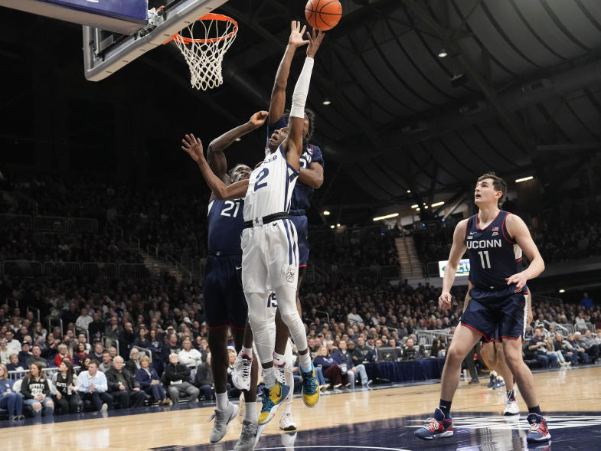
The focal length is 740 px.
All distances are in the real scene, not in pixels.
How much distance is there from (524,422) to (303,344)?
8.67 feet

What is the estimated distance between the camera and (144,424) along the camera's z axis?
32.1 feet

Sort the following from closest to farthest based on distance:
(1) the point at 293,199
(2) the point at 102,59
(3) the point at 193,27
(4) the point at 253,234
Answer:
(4) the point at 253,234
(1) the point at 293,199
(2) the point at 102,59
(3) the point at 193,27

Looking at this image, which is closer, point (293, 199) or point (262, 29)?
point (293, 199)

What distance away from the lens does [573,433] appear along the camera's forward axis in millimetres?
5903

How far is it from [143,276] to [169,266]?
217 centimetres

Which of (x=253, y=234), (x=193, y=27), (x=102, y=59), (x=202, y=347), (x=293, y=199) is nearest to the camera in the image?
(x=253, y=234)

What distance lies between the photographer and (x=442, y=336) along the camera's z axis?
75.4ft

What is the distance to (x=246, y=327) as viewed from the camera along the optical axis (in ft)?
21.3

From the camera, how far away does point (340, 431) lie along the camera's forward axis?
23.7 ft

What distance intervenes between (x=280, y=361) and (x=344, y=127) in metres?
29.8

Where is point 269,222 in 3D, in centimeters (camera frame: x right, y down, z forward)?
(-23, -2, 552)

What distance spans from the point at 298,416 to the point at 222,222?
3.93m

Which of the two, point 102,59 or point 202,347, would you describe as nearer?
point 102,59

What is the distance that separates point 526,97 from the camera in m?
29.8

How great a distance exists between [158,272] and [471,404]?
19.3 m

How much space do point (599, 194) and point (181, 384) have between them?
27563mm

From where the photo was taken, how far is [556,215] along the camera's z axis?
36.4 metres

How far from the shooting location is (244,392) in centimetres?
611

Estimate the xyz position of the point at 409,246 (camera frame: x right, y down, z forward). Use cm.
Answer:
(551, 109, 3766)

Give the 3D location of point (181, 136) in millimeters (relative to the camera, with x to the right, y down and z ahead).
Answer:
(-5846, -4375, 36284)

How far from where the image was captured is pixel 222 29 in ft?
46.7

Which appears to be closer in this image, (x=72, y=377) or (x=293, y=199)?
(x=293, y=199)
